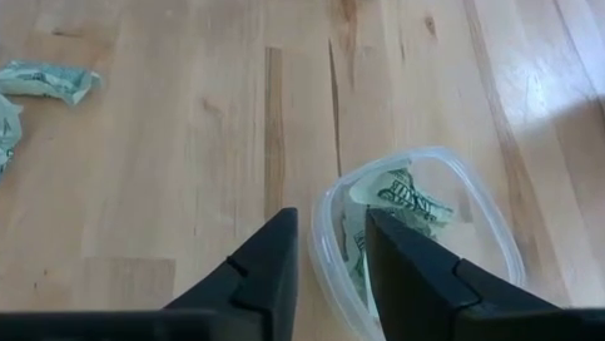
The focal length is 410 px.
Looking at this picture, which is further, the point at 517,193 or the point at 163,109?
the point at 517,193

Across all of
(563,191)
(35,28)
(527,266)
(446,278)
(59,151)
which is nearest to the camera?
(446,278)

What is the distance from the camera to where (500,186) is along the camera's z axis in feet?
0.87

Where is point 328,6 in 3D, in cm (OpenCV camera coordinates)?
(1.8, -11.5, 28.5)

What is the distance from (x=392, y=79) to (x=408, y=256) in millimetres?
216

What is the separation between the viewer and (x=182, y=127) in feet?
0.73

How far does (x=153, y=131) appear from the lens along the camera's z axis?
0.22m

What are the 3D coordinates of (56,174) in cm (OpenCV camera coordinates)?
(-11.8, 0.2, 19.5)

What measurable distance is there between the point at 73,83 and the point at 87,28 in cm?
4.4

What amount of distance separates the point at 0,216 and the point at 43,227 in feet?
0.06

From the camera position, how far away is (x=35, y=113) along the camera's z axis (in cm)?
20.4

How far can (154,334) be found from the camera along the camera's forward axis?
0.119 feet

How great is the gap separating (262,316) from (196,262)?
147mm

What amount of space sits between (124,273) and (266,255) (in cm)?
13.6

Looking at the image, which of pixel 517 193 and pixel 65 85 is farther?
pixel 517 193

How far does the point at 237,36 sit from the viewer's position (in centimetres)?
25.4

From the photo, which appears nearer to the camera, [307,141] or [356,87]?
[307,141]

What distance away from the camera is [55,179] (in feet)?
0.64

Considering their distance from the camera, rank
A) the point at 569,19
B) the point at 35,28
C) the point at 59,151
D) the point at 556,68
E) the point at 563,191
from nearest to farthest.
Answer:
the point at 59,151 → the point at 35,28 → the point at 563,191 → the point at 556,68 → the point at 569,19

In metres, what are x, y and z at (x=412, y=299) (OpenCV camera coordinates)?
(0.020, 0.023, 0.075)

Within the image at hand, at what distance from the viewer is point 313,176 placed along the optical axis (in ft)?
0.76

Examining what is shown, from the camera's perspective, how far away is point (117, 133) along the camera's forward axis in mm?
211

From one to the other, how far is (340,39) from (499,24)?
14.7 cm
